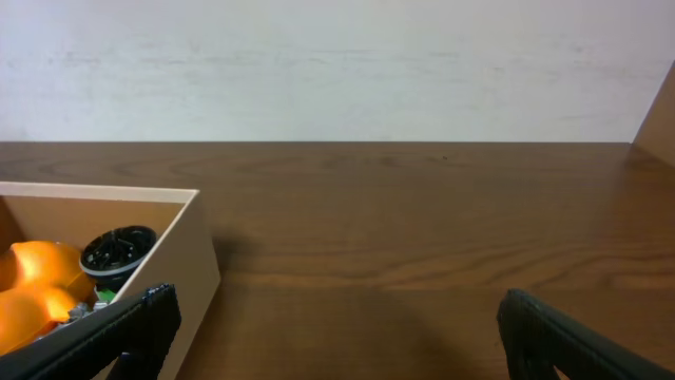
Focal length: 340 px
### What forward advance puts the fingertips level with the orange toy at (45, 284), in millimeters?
120

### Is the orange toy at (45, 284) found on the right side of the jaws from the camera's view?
Nope

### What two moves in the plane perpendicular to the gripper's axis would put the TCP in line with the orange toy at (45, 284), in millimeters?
left: 209; down: 93

